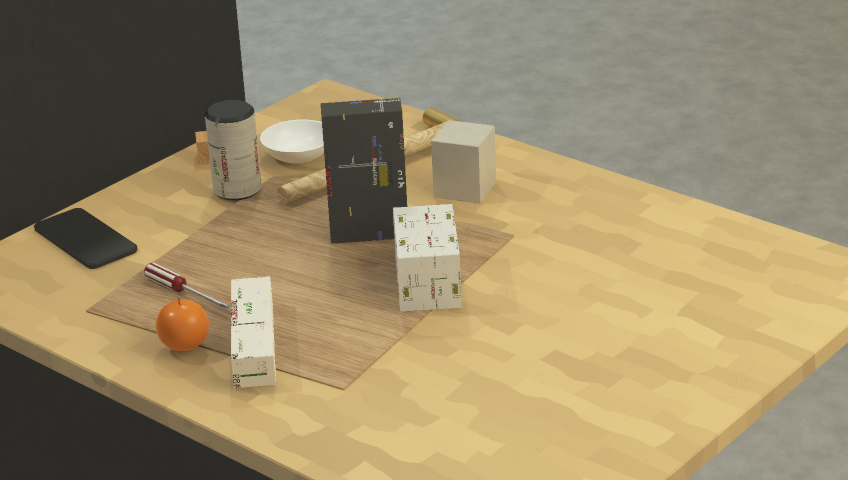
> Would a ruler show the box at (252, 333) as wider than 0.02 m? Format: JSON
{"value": true}
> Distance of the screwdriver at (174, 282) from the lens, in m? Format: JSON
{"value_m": 2.38}
